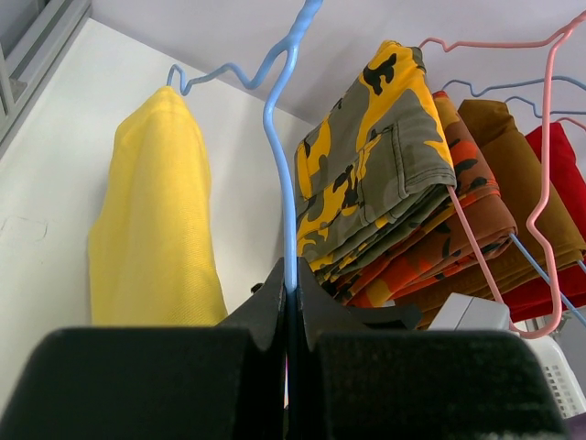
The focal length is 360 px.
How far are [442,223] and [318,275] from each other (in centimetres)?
16.9

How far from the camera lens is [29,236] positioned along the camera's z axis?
41.8 cm

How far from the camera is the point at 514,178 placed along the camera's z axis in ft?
1.488

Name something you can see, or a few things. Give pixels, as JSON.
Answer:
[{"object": "blue hanger", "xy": [286, 185]}]

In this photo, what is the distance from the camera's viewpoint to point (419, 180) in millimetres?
327

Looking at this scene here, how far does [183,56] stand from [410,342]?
74.2 centimetres

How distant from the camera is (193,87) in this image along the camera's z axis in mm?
648

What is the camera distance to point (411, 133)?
1.223 feet

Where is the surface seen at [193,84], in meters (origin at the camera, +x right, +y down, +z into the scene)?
(-0.187, -0.250, 0.647)

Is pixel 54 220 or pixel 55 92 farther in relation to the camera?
pixel 55 92

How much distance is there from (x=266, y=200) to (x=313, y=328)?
53.4 centimetres

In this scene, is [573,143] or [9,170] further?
[573,143]

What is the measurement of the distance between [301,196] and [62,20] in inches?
17.78

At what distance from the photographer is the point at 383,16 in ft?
1.887

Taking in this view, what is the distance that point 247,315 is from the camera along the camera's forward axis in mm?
87

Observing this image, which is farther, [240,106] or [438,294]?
[240,106]

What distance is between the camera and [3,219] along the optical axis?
41.4 cm

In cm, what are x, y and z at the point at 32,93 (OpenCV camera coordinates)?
(-36.1, -17.6, 48.4)
